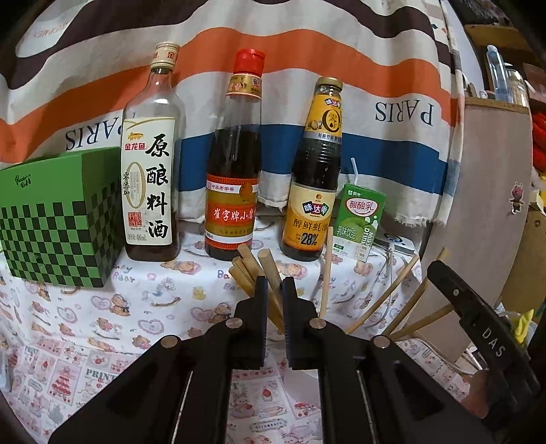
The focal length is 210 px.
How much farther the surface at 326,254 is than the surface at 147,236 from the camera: five centimetres.
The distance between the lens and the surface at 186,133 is twenty-one centimetres.
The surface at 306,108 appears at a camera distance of twenty-three centimetres.
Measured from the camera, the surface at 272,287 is thirteen centimetres away.
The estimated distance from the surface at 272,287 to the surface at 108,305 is twenty-one centimetres.
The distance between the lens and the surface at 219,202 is twenty-three centimetres.
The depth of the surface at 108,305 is eighteen centimetres.
